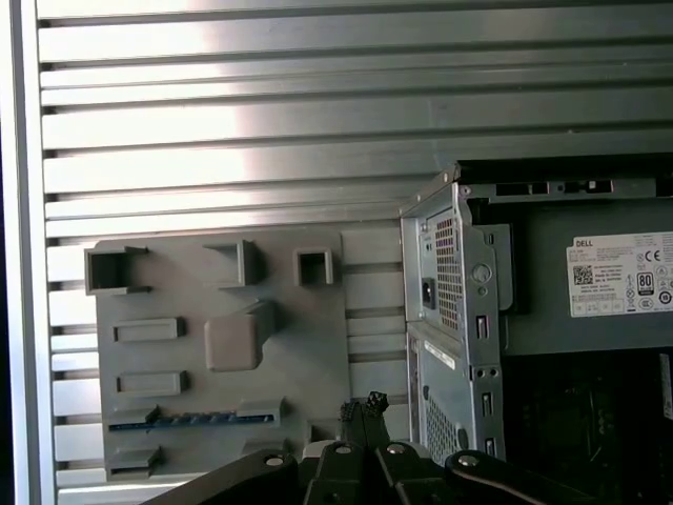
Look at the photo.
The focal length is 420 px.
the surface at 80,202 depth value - 373 millimeters
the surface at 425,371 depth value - 301 millimeters
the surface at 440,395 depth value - 262 millimeters
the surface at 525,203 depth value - 213 millimeters
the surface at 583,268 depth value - 220 millimeters
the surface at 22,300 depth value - 370 millimeters
